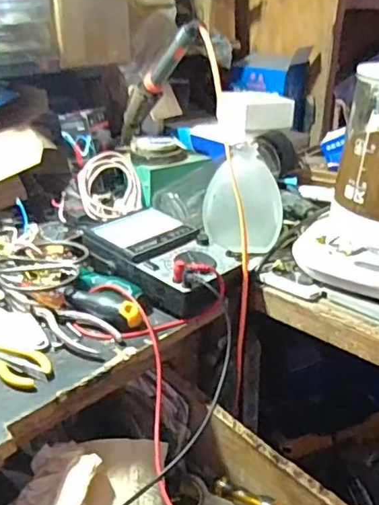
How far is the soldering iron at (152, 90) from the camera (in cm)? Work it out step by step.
Edge pixels: (197, 21), (121, 142)
Actual size parallel to the image plane ≈ 19.3 cm
Size in the image = √((197 - 121)² + (142 - 21)²) = 143 px
Focal length ≈ 540 px
Depth = focal length × actual size / size in the image = 540 × 19.3 / 143 = 72.9 cm
